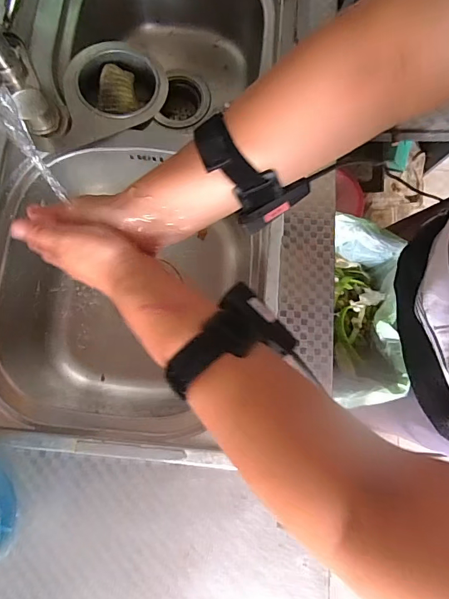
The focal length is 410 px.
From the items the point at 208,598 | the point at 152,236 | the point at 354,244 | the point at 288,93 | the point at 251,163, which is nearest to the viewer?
the point at 288,93

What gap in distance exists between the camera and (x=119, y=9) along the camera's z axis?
0.62 m

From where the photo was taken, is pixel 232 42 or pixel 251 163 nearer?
pixel 251 163

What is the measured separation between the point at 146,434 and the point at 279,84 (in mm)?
377

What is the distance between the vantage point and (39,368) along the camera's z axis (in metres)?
0.57

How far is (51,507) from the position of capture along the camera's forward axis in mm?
453

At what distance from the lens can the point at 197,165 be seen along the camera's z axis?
0.972ft

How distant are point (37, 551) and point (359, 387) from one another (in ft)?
1.35

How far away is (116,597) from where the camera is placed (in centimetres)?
44.7

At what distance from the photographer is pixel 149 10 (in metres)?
0.63

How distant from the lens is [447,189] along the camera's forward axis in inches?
49.69

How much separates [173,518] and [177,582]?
0.06 metres

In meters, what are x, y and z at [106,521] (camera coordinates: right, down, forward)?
(-0.123, 0.227, 0.455)

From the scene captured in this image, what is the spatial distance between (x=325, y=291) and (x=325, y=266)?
0.03 m

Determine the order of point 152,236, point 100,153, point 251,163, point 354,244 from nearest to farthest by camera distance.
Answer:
point 251,163
point 152,236
point 100,153
point 354,244

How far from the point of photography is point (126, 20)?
638mm

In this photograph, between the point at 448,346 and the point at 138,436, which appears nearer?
the point at 448,346

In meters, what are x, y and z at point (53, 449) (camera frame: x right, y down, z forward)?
(-0.181, 0.155, 0.454)

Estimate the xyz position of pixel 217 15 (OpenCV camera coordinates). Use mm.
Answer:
(-10, -457, 618)

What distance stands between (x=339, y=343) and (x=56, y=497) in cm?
40.8

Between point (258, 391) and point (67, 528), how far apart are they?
31.7 centimetres

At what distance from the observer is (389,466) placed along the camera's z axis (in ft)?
0.80
